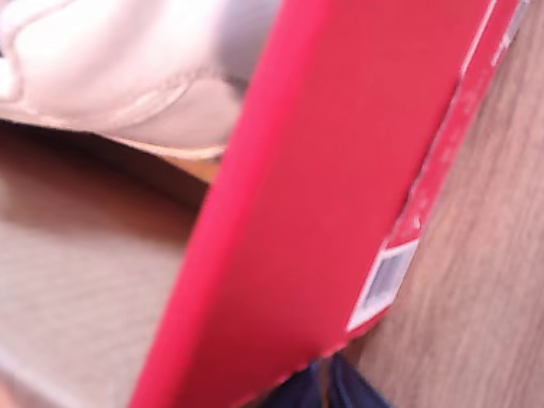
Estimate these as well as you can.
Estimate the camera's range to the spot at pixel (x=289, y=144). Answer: 80 mm
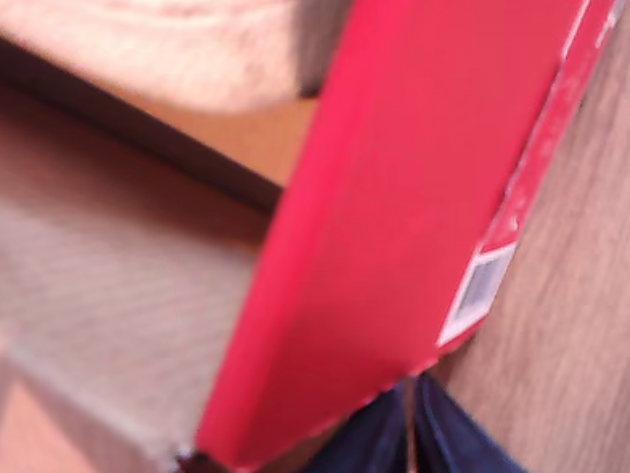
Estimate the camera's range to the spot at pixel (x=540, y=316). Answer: 178 mm
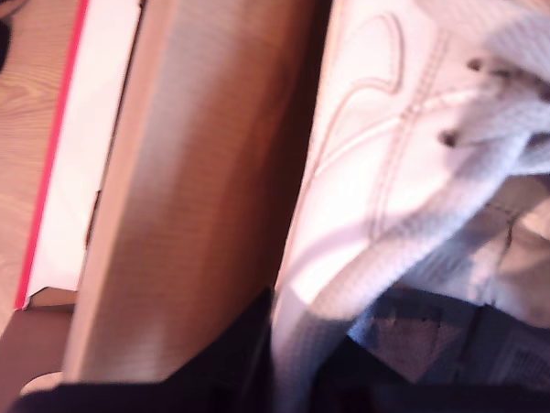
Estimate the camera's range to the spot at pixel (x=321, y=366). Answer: 85 mm
